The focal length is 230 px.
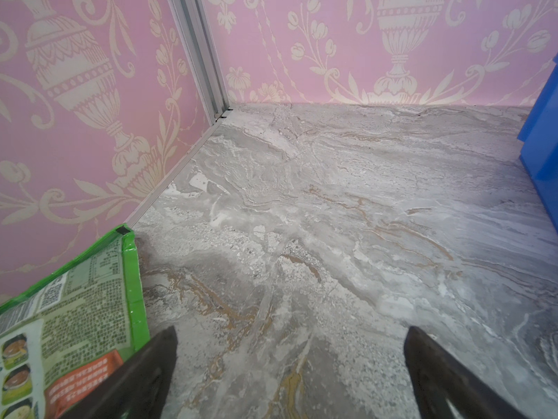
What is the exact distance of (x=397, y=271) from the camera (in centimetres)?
17.5

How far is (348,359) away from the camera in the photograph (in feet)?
0.469

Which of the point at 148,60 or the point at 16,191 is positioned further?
the point at 148,60

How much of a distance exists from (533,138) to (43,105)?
1.531 feet

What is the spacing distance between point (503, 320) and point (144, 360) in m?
0.199

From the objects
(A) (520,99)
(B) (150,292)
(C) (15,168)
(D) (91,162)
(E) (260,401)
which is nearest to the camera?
(E) (260,401)

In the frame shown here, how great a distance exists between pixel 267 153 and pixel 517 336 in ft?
0.890

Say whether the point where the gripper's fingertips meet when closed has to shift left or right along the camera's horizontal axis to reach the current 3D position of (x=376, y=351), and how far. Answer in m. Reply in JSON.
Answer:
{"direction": "right", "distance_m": 0.056}

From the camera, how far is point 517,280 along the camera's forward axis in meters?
0.158

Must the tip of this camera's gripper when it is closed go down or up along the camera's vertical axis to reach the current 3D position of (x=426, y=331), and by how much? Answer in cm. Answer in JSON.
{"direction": "down", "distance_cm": 2.3}

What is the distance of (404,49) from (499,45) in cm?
12.0

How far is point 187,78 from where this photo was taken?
0.408 m

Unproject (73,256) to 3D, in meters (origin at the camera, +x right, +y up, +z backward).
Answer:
(-0.227, -0.048, -0.272)

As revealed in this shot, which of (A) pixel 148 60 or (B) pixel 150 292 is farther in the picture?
(A) pixel 148 60

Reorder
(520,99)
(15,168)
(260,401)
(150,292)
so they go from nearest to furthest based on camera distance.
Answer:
(260,401), (150,292), (15,168), (520,99)

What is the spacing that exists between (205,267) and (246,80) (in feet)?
1.181

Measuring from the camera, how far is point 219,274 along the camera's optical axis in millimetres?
195

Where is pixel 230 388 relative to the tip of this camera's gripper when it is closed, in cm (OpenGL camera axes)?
(-3.2, -5.0, -4.8)

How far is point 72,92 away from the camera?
0.828 feet

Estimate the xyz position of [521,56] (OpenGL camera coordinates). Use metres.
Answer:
(0.330, 0.195, -0.299)

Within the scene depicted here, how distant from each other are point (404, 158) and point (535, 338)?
182 mm

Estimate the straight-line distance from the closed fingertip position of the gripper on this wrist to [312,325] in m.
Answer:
0.071

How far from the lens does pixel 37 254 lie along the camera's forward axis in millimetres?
240

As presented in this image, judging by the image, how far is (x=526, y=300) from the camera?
5.86 inches

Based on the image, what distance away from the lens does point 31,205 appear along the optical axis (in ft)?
0.762

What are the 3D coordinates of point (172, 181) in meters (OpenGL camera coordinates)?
(-0.127, 0.032, -0.289)

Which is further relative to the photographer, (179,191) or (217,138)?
(217,138)
